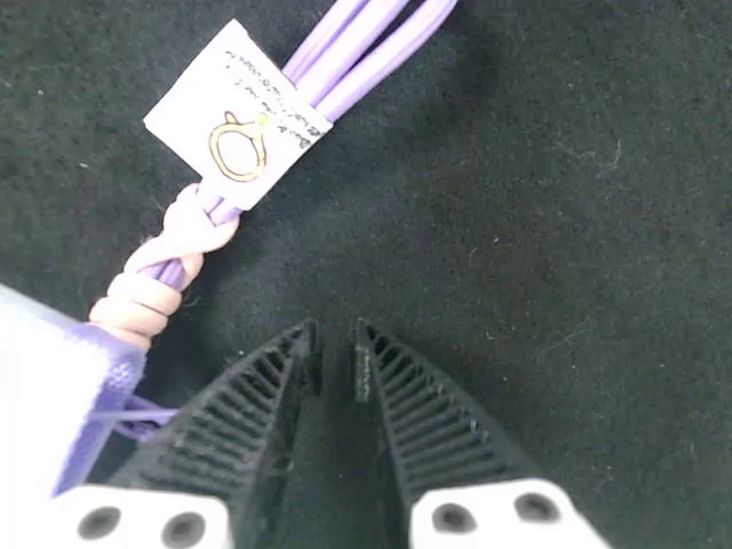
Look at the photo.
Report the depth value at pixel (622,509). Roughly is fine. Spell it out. fifteen centimetres
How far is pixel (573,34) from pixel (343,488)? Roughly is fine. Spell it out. fourteen centimetres
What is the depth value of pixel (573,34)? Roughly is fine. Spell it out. fifteen centimetres
